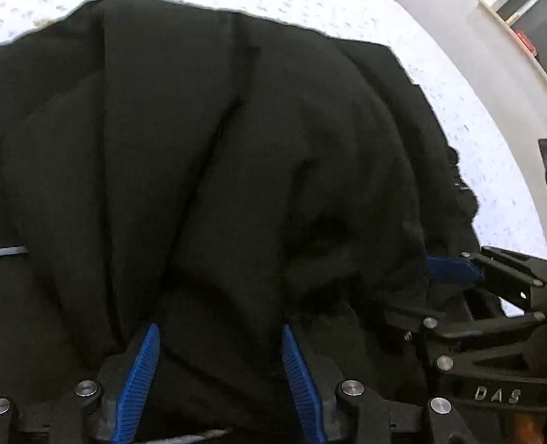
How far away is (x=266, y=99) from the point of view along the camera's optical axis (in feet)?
0.413

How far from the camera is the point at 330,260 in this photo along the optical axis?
0.135 metres

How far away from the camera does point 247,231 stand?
0.117m

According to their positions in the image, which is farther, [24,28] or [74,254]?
[24,28]

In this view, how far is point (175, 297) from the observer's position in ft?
0.388

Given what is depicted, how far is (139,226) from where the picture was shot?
4.26 inches

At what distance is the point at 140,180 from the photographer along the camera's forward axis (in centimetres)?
10.8

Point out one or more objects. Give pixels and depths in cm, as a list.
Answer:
- black garment (140, 170): 10.8 cm

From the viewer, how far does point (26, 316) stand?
11.1 centimetres

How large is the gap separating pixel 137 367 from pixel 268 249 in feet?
0.211

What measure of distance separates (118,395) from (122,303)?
0.159ft

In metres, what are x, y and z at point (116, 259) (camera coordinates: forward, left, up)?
(0.105, 0.059, -0.014)

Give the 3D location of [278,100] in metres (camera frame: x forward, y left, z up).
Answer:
(0.126, -0.004, 0.053)

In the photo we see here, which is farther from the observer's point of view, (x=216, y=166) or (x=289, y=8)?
(x=289, y=8)

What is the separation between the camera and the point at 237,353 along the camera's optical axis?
0.386 ft

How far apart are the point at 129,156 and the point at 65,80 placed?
8.0cm

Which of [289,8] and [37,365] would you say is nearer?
[37,365]

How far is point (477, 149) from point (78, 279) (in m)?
0.744
